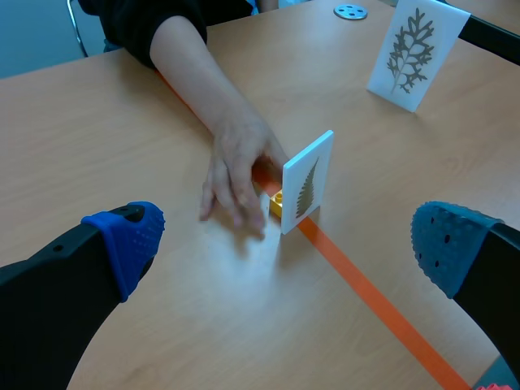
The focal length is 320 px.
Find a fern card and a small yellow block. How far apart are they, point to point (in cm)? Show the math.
Fern card: at (425, 28), depth ~ 42.9 cm
Small yellow block: at (275, 205), depth ~ 35.5 cm
Difference across the image ~ 31.6 cm
Depth difference = 42.9 - 35.5 = 7.4 cm
Total distance = sqrt(difference across the image**2 + depth difference**2) = sqrt(31.6**2 + 7.4**2) = 32.5 cm
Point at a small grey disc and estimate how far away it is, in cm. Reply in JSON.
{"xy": [347, 11], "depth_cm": 69.8}
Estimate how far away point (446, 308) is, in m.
0.31
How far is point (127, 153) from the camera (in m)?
0.41
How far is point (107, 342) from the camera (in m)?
0.27
